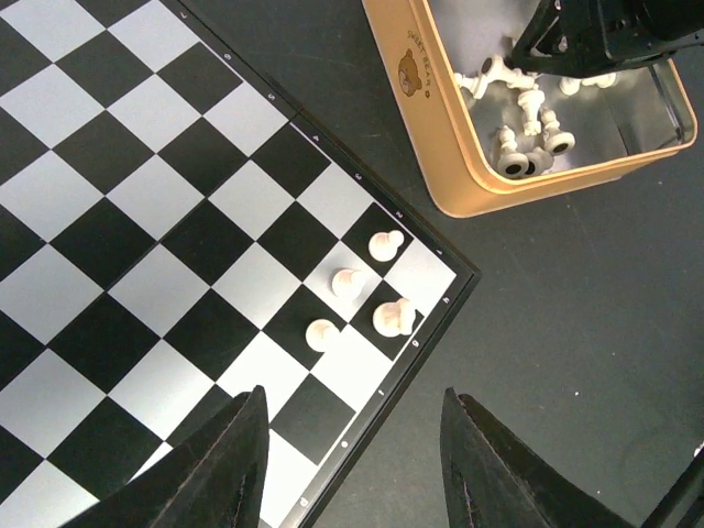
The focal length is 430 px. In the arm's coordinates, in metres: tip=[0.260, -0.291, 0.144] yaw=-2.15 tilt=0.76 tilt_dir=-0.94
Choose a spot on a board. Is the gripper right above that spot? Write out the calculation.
Board: at (184, 213)
Spot straight below the gripper: (277, 396)
Gap right in the picture ≈ -0.050 m
Gap up in the picture ≈ 0.086 m
Picture right, in the arm's axes = (cos(yaw), sin(yaw)) = (cos(-2.15), sin(-2.15)) = (-0.547, -0.837)
Picture up, in the arm's axes = (-sin(yaw), cos(yaw)) = (0.837, -0.547)
Move = gap right × picture right + gap up × picture up = -0.050 × (-0.547, -0.837) + 0.086 × (0.837, -0.547) = (0.099, -0.005) m
Goal = tip + move = (0.260, -0.291) + (0.099, -0.005) = (0.359, -0.296) m
Length of the move = √(0.099² + (-0.005)²) = 0.099 m
Lined up (within 0.02 m)? 0.099 ≥ 0.02, so no
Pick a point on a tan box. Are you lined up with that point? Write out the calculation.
Tan box: at (465, 187)
Spot straight below the gripper: (277, 396)
Gap right in the picture ≈ 0.097 m
Gap up in the picture ≈ 0.113 m
Picture right, in the arm's axes = (cos(yaw), sin(yaw)) = (cos(-2.15), sin(-2.15)) = (-0.547, -0.837)
Picture up, in the arm's axes = (-sin(yaw), cos(yaw)) = (0.837, -0.547)
Move = gap right × picture right + gap up × picture up = 0.097 × (-0.547, -0.837) + 0.113 × (0.837, -0.547) = (0.042, -0.143) m
Goal = tip + move = (0.260, -0.291) + (0.042, -0.143) = (0.302, -0.434) m
Length of the move = √(0.042² + (-0.143)²) = 0.149 m
Lined up (within 0.02 m)? 0.149 ≥ 0.02, so no
